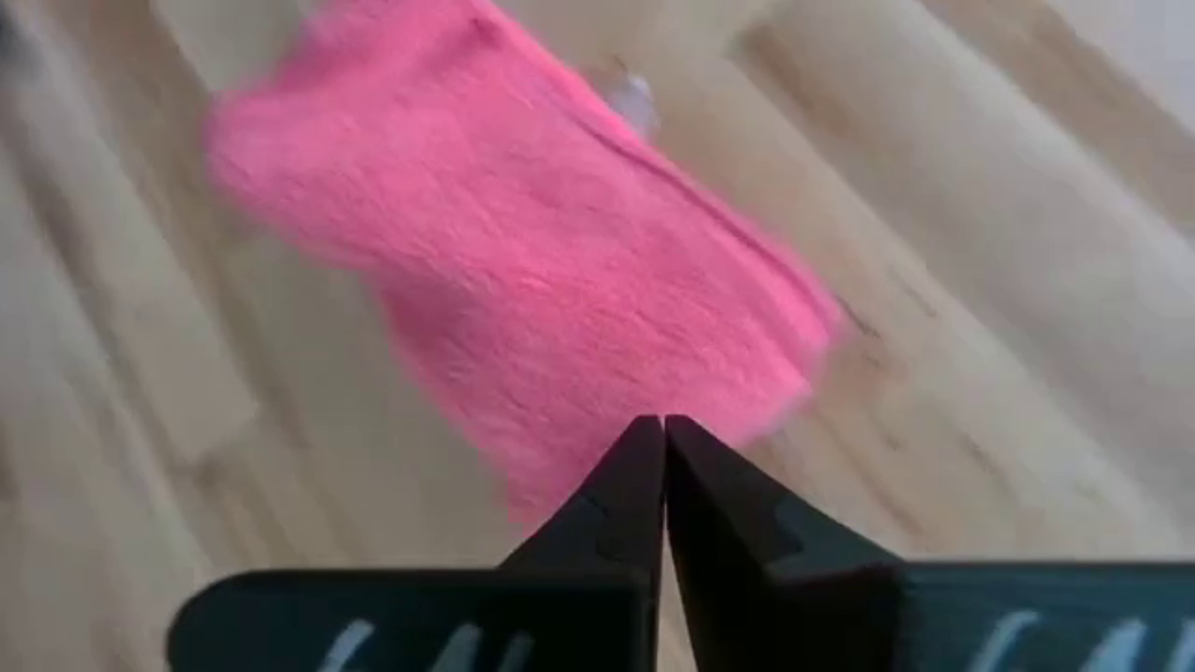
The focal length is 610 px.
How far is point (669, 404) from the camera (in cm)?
15.6
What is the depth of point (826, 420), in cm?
15.2
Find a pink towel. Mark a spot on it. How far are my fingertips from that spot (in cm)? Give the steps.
Where the fingertips would meet: pixel (668, 441), depth ≈ 10.9 cm
Pink towel: pixel (594, 305), depth ≈ 16.3 cm
Forward = object depth - fingertip depth = 16.3 - 10.9 = 5.4 cm
Right of the fingertips ≈ -1.5 cm
Down from the fingertips ≈ -2.8 cm
Total distance = √(forward² + right² + down²) = √(5.4² + (-1.5)² + (-2.8)²) = 6.3 cm
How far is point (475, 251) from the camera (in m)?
0.172
